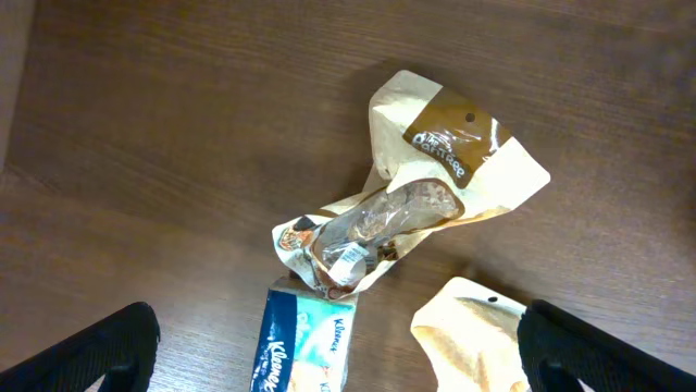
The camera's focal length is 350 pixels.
Query: Length of the straight line joining the point at (334, 74) and the point at (41, 224)? [meters] Use a full sentence.
Result: As the crow flies, the point at (334, 74) to the point at (41, 224) is 0.347m.
Query: So how far away from us is the point at (306, 54) in this picture? [meters] Use a full sentence.
Result: The point at (306, 54) appears at a camera distance of 0.343m.
Query: Roughly how far is the point at (306, 54) from the point at (146, 142) in the actual scene? [meters] Use a full sentence.
Result: The 3D distance between the point at (306, 54) and the point at (146, 142) comes to 0.186m.
Query: How far back from the lens is the point at (146, 142)? [meters] Use a full sentence.
Result: The point at (146, 142) is at a depth of 0.360m.
Query: camera to the point at (606, 258) distance pls
[meters] Use a full sentence.
Result: In this image, the depth of the point at (606, 258) is roughly 0.312m.
Query: If I drew a straight line from the point at (288, 34) to the point at (169, 208), how long would it be? [meters] Use a full sentence.
Result: Measured in 3D, the distance from the point at (288, 34) to the point at (169, 208) is 0.211m.
